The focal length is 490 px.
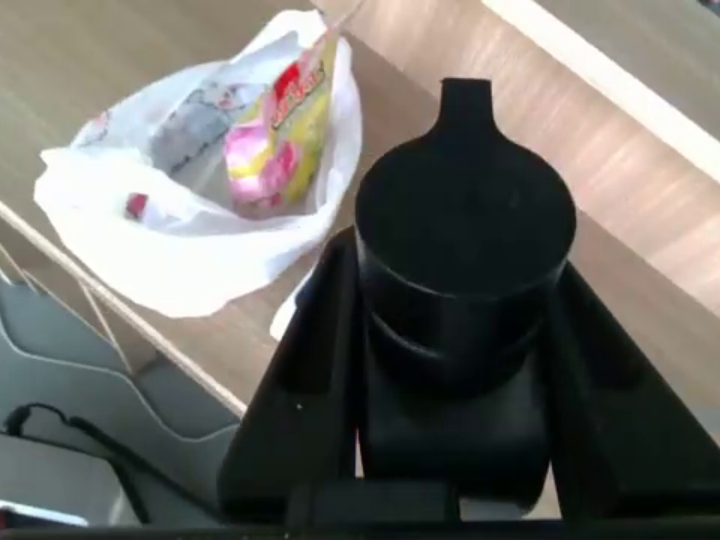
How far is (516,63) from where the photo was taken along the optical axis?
49.1 cm

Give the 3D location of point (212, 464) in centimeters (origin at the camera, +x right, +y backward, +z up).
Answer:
(-28.4, -96.9, -37.6)

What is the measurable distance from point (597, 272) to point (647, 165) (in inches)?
5.55

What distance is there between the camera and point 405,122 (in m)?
0.58

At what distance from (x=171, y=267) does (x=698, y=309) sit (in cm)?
59.0

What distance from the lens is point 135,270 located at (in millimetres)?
423

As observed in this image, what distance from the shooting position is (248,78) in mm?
507

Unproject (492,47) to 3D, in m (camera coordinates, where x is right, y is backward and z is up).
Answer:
(0.137, -0.492, 0.230)

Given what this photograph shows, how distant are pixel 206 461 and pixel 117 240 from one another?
0.69m

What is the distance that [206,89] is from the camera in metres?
0.51

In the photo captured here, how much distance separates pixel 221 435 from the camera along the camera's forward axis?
39.10 inches

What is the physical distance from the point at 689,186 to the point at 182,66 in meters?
0.56

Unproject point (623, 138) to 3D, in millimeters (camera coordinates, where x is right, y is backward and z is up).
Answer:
(270, -480, 135)

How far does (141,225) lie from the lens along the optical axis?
40.4 cm

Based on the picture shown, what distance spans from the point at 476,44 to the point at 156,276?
1.273ft

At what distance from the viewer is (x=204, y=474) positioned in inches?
37.75

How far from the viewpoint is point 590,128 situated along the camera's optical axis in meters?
0.49
